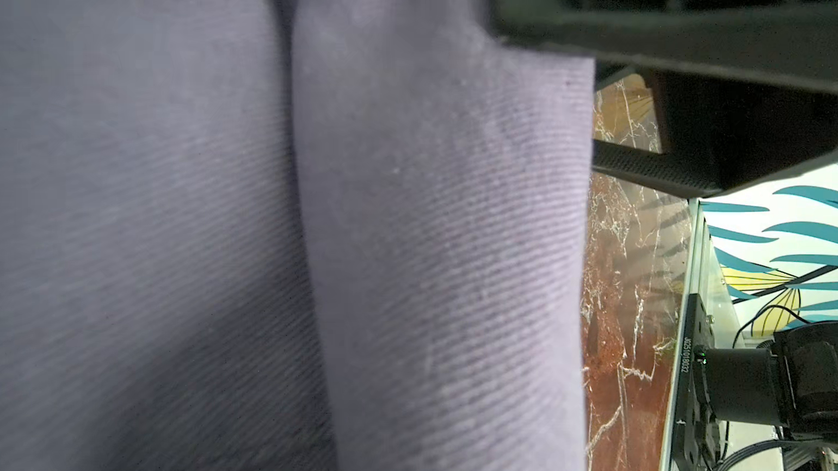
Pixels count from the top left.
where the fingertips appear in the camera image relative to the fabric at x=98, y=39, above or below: Below.
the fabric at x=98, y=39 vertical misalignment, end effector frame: Up 3.5 inches.
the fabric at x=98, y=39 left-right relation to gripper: Left.
